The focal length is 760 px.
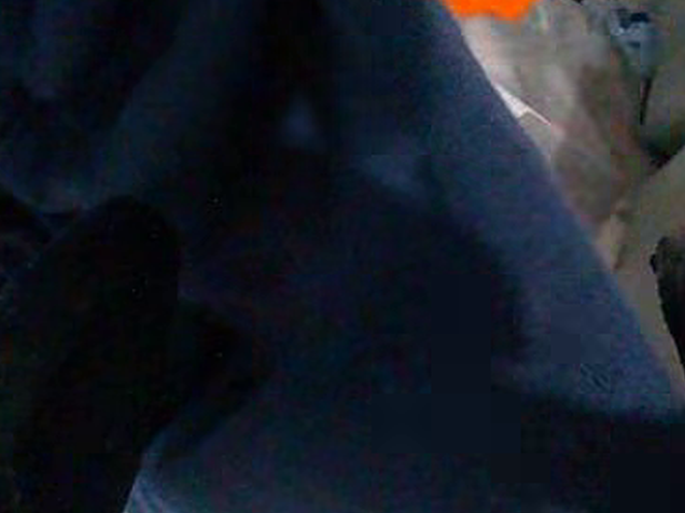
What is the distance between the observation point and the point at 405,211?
0.302ft

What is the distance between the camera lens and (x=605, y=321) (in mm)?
91

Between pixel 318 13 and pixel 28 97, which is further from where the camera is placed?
pixel 28 97

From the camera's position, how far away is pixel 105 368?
76mm

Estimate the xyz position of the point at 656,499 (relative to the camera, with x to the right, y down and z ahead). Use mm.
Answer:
(37, 29, 89)

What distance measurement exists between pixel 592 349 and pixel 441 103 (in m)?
0.035

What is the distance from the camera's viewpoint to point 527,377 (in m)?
0.093

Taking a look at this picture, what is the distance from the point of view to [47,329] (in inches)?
2.77

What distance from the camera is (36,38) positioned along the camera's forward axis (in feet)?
0.350

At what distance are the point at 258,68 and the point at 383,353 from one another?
40mm

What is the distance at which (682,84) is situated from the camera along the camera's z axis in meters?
1.037

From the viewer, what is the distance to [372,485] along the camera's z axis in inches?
4.21

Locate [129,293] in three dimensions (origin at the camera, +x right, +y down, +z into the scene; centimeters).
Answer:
(-2.3, 0.4, 8.3)

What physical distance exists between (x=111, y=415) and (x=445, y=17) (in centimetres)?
5.6

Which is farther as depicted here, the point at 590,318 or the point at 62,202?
the point at 62,202

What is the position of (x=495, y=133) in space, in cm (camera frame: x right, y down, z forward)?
(1.8, -1.5, 9.0)

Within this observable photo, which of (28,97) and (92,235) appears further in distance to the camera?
(28,97)

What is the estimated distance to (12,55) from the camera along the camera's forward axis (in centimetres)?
11.0

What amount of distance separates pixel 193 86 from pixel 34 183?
40 millimetres

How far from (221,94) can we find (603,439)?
6.3 centimetres
